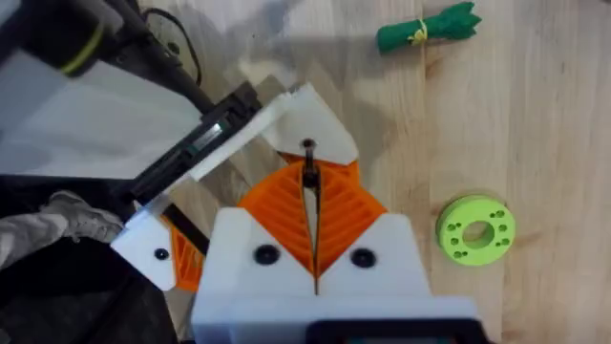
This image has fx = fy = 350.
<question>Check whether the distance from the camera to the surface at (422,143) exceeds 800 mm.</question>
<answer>no</answer>
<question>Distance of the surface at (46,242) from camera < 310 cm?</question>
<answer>yes</answer>
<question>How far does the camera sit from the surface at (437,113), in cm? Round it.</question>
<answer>39 cm</answer>
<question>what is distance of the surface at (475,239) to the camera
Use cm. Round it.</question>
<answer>44 cm</answer>
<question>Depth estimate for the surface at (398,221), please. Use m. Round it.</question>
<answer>0.16 m</answer>
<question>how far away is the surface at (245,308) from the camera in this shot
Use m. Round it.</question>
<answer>0.12 m</answer>
